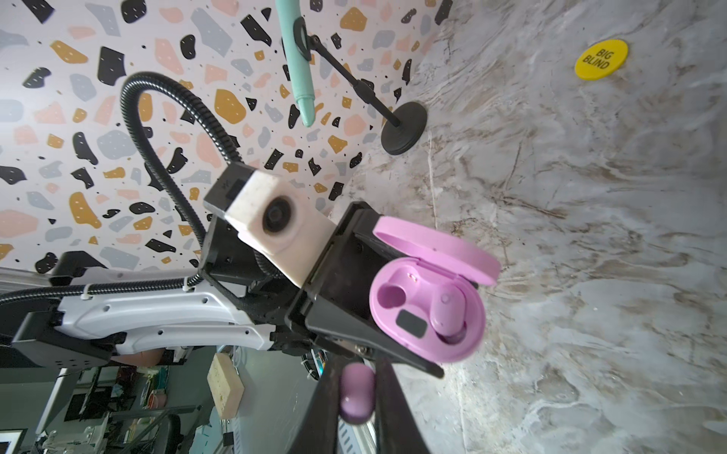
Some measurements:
<question>Write the position of the earbud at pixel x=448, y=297 relative to the camera as x, y, z, in cm, using the axes x right, y down, z forward.</question>
<answer>(4.1, 3.1, 11.6)</answer>
<question>Roughly where is the lid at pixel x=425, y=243 relative to the camera, in cm? Use x right, y down, z forward for the axes and give x, y, z.</question>
<answer>(2.7, 0.7, 10.2)</answer>
<question>Express the location of the yellow disc relative to the camera as a 3D vector in cm, with the axes being x right, y down, z forward.</question>
<answer>(31.7, -20.2, 32.6)</answer>
